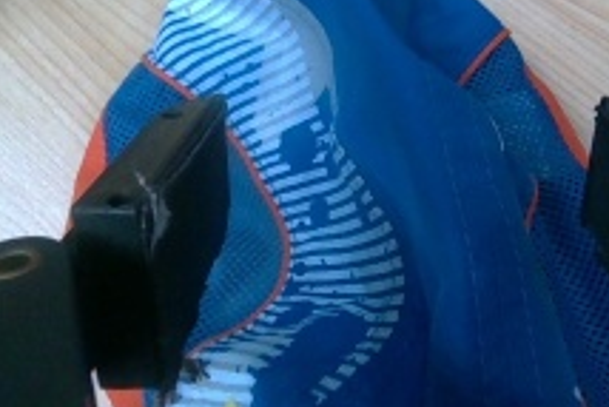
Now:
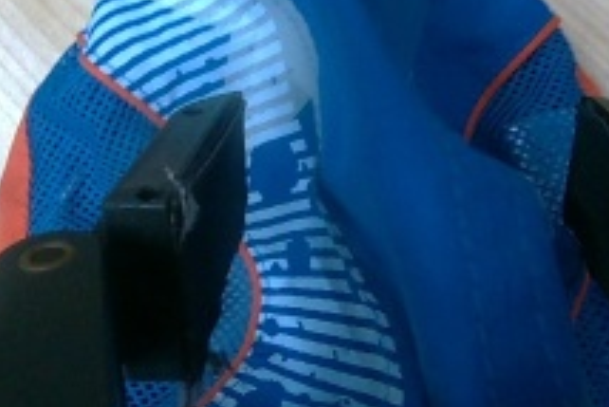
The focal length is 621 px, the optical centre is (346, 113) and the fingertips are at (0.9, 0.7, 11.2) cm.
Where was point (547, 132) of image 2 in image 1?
[506, 109]
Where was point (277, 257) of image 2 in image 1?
[302, 216]
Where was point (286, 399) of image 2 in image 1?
[315, 308]
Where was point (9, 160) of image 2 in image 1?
[86, 155]
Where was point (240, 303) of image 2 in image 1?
[274, 254]
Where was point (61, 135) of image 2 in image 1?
[132, 128]
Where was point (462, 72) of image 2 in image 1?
[438, 69]
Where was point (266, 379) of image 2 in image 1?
[298, 300]
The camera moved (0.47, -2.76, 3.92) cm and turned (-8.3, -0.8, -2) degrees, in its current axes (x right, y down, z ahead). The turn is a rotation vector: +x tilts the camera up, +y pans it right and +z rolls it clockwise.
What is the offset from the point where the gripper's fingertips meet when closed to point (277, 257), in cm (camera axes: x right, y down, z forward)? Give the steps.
Match in image 1: (302, 216)
Lens distortion: small
Corrected for the turn = (302, 216) rotated by (8.3, 0.8, 2) degrees = (309, 124)
Shift in y = 124 − 257 = -133 px
Pixels from centre = 124 − 113 = 11 px
Depth = (focal length × move down − pixels from centre × move ahead) ÷ shift = (621 × (-2.76) − 11 × 3.92) ÷ (-133) = (-1713.96 − 43.12) ÷ (-133) = -1757.08 ÷ (-133) = 13.2 cm
Right of the camera = (x − centre x) × depth ÷ focal length = (277 − 346) × 13.2 ÷ 621 = -1.5 cm
Down from the camera = (y − centre y) × depth ÷ focal length = (257 − 113) × 13.2 ÷ 621 = 3.1 cm
From the fingertips = (right, down, depth) − fingertips = (-1.5, 3.1, 13.2) − (0.9, 0.7, 11.2) = (-2.4, 2.4, 2.0) cm
Between the fingers? no
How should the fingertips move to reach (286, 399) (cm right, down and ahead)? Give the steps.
Match in image 1: (315, 308)
Lens distortion: small
Corrected for the turn = (315, 308) rotated by (8.3, 0.8, 2) degrees = (320, 212)
Shift in y = 212 − 399 = -187 px
Pixels from centre = 212 − 113 = 99 px
Depth = (focal length × move down − pixels from centre × move ahead) ÷ shift = (621 × (-2.76) − 99 × 3.92) ÷ (-187) = (-1713.96 − 388.08) ÷ (-187) = -2102.04 ÷ (-187) = 11.2 cm
Right of the camera = (x − centre x) × depth ÷ focal length = (286 − 346) × 11.2 ÷ 621 = -1.1 cm
Down from the camera = (y − centre y) × depth ÷ focal length = (399 − 113) × 11.2 ÷ 621 = 5.2 cm
From the fingertips = (right, down, depth) − fingertips = (-1.1, 5.2, 11.2) − (0.9, 0.7, 11.2) = (-2.0, 4.5, 0.0) cm
Between the fingers? no
